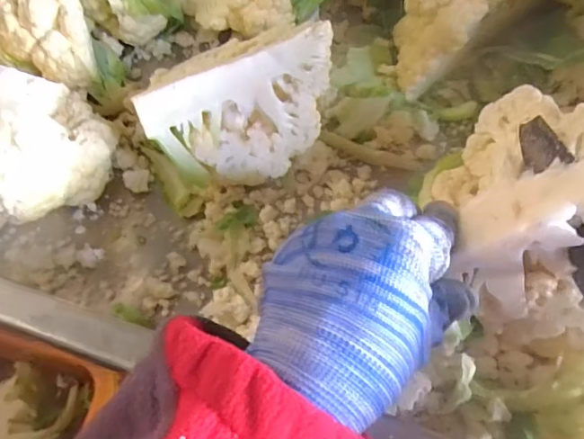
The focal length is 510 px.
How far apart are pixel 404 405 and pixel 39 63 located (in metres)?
0.297

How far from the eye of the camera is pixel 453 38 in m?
0.311

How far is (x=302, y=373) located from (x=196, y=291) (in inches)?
5.40

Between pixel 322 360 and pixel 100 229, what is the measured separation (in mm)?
204

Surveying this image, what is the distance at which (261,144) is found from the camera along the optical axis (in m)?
0.304

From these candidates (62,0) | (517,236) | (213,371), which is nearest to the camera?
(213,371)

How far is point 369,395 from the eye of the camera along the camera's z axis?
18.1cm

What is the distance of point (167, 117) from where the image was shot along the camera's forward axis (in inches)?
11.22

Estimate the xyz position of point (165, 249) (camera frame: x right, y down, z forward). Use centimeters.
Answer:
(-7.8, 1.9, 31.5)

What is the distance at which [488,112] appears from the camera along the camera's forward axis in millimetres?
279

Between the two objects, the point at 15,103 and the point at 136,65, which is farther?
the point at 136,65

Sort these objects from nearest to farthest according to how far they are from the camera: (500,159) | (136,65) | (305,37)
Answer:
(500,159), (305,37), (136,65)

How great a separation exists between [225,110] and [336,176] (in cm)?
8.5

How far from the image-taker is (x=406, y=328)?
0.185 metres

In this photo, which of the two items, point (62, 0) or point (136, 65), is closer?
point (62, 0)

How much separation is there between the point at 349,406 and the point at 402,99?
9.36 inches

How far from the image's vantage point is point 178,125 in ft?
0.946

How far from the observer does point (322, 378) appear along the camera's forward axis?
0.583ft

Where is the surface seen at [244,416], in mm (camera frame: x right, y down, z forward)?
(-15, 64, 164)

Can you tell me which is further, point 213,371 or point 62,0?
point 62,0

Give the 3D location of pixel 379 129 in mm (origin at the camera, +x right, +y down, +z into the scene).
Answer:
(60, -62, 347)

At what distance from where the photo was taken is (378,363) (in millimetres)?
181

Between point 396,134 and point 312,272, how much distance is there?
18.4cm
